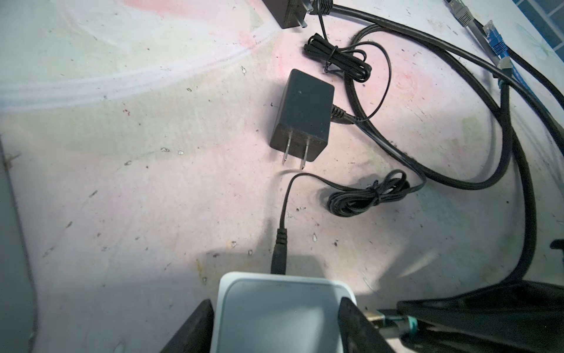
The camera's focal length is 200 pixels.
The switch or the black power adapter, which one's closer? The switch is the nearer one.
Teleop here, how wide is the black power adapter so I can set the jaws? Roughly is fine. About 0.04 metres.
